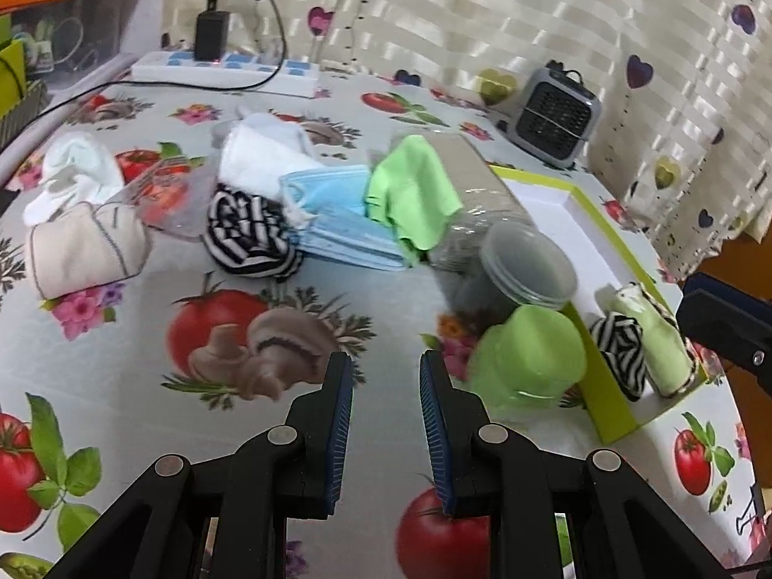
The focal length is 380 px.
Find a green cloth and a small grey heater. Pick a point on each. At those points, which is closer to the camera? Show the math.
Green cloth: pixel (412, 194), depth ≈ 26.4 cm
Small grey heater: pixel (551, 120), depth ≈ 48.3 cm
Comparison: 26.4 < 48.3
Closer to the camera: green cloth
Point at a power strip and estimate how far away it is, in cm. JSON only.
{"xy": [297, 78], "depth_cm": 42.3}
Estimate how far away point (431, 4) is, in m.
0.461
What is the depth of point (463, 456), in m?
0.074
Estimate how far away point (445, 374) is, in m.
0.104
